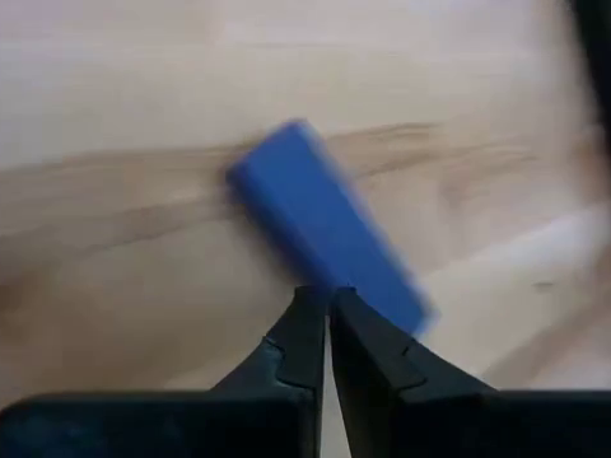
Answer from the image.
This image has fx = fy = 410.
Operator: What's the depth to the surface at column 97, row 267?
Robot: about 9.6 cm
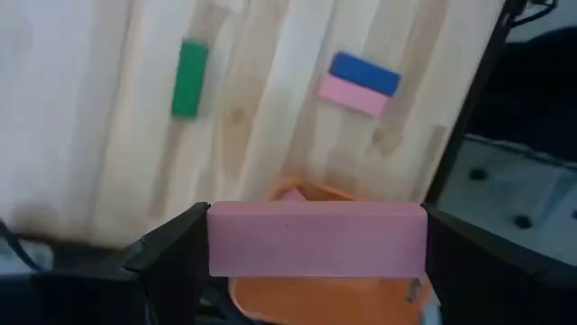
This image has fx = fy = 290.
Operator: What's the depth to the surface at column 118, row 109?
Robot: about 29.1 cm
